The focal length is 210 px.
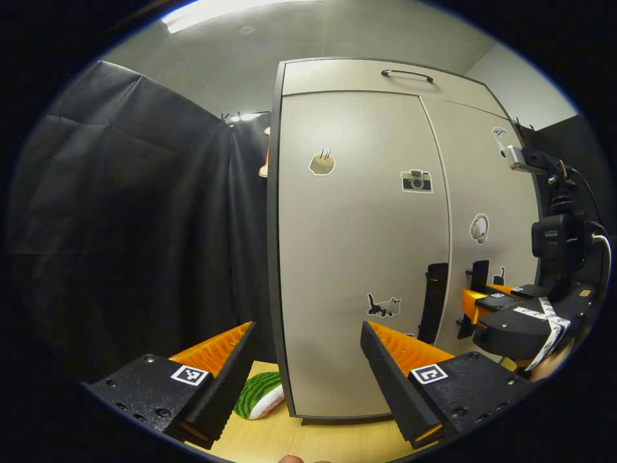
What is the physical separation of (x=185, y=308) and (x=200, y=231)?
0.35 meters

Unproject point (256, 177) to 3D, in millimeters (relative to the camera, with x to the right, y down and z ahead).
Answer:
(-245, -286, 912)

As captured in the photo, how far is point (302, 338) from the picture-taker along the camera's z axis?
27.4cm

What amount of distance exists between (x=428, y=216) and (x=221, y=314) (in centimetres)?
84.9

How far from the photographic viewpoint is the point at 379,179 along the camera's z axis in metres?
0.26

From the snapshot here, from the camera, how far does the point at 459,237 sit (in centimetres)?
24.3

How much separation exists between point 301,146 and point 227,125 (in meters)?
0.93

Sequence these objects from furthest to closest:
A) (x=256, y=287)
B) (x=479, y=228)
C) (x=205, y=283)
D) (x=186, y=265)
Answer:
(x=256, y=287) > (x=205, y=283) > (x=186, y=265) > (x=479, y=228)

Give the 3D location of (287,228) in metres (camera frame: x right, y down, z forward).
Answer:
(-0.028, -0.004, 0.277)

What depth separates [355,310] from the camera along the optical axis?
264 mm

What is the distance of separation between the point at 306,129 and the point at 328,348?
0.38 meters

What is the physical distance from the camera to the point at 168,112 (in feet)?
1.69

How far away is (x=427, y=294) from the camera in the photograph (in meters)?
0.22

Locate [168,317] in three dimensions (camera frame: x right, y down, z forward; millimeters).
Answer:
(-438, 302, 481)

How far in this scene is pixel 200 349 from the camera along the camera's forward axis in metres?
0.09

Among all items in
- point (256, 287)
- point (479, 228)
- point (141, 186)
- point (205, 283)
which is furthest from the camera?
point (256, 287)

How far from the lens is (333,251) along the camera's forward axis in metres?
0.27

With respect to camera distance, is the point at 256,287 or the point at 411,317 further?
the point at 256,287

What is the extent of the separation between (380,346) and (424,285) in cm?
19.3

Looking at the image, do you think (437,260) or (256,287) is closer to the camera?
(437,260)

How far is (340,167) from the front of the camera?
0.27 m

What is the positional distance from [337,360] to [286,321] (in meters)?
0.12

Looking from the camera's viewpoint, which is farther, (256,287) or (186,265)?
(256,287)
